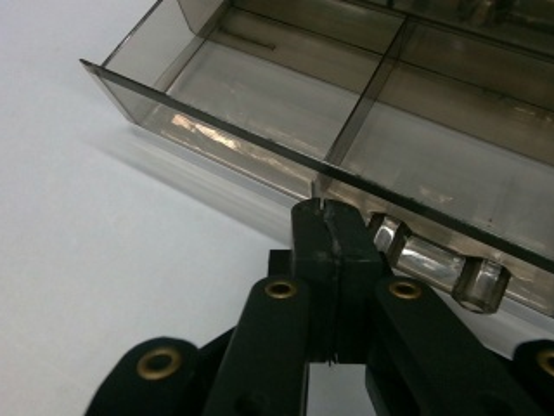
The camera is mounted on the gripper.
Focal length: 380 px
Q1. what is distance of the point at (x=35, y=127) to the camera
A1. 0.149 metres

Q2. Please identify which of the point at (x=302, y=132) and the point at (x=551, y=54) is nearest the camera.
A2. the point at (x=551, y=54)

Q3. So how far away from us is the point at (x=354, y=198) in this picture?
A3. 0.084 metres

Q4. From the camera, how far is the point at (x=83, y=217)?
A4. 0.130 metres

